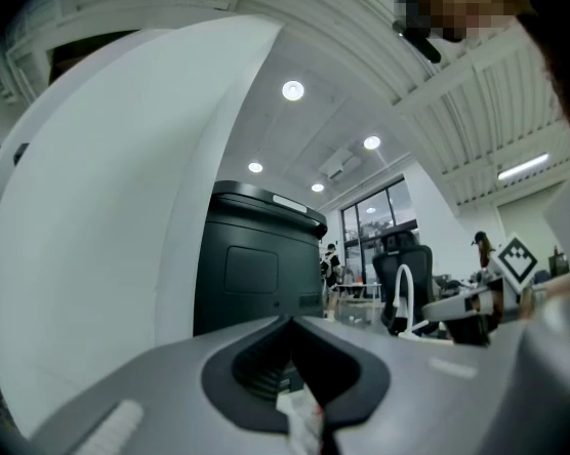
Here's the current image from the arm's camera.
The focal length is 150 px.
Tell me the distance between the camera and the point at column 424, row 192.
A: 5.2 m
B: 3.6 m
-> B
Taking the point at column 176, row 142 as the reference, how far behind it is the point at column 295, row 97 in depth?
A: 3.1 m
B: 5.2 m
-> A
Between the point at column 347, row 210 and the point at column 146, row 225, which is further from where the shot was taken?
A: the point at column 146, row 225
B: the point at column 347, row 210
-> B
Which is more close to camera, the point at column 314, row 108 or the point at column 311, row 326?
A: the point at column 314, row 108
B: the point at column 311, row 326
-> B
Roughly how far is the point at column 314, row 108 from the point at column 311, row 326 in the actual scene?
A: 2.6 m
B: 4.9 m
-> B
